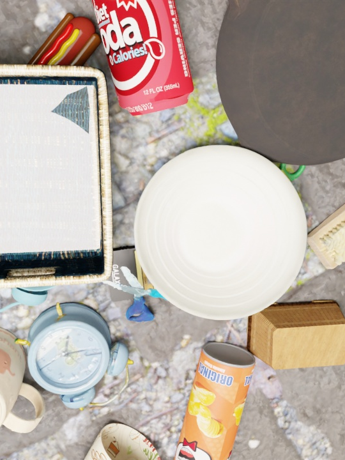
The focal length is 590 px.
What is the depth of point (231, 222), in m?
0.581
